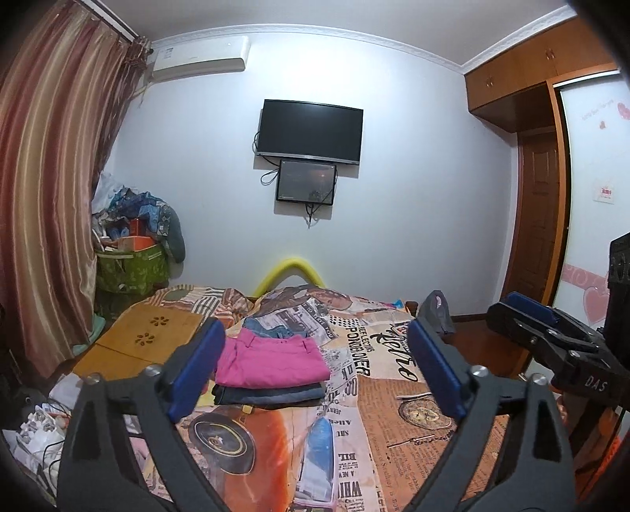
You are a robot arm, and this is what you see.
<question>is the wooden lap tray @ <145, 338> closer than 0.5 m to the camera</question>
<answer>no</answer>
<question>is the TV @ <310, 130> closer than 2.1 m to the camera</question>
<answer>yes</answer>
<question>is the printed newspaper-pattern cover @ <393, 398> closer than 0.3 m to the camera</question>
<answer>no</answer>
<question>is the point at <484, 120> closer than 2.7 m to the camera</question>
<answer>yes</answer>
